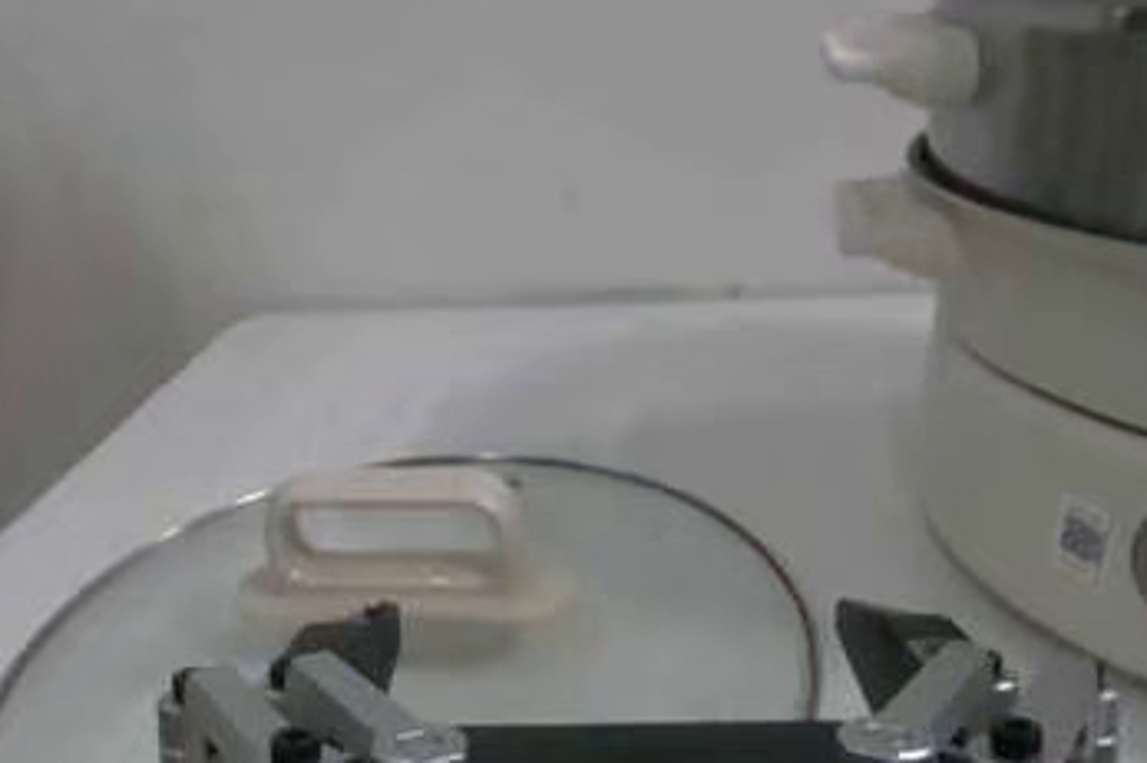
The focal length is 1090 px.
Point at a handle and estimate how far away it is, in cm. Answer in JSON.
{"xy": [910, 54], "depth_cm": 34.7}
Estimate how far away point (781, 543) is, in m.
0.44
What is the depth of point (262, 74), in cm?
70.3
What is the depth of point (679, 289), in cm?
73.1
